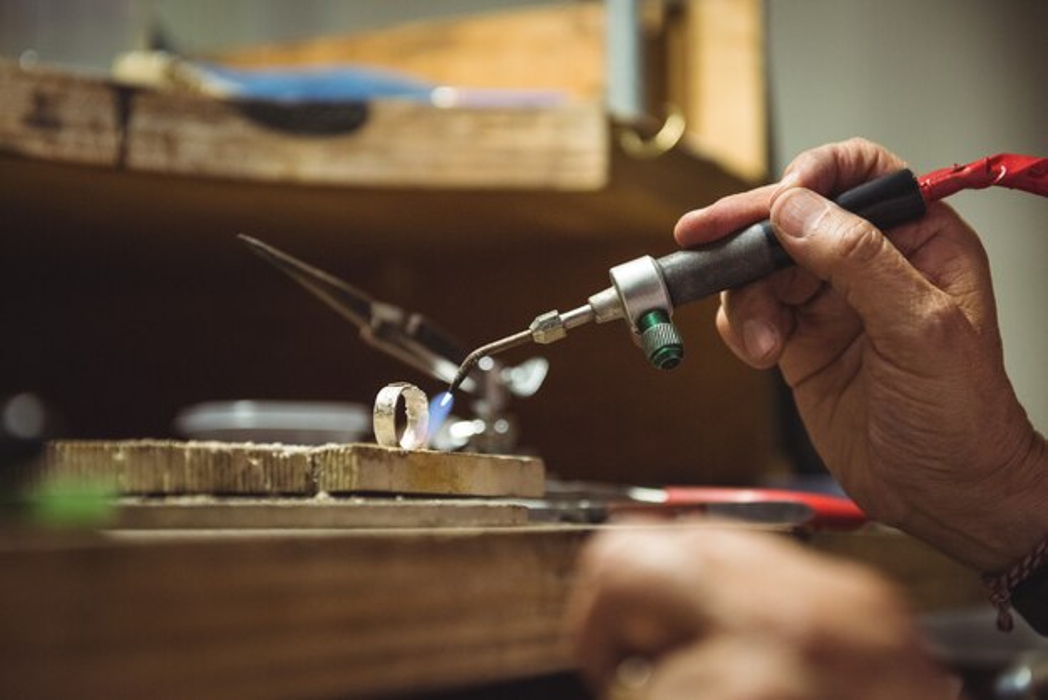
Input: i wonder if the silver ring is wider than 0.4 inches
Return a boolean.
Output: true
Input: Can you tell me whether the metal tweezers or the silver ring is closer to the camera?
Output: the silver ring
Input: How distant is the blow torch @ x=747, y=260 from the silver ring @ x=412, y=416?
Output: 5.5 inches
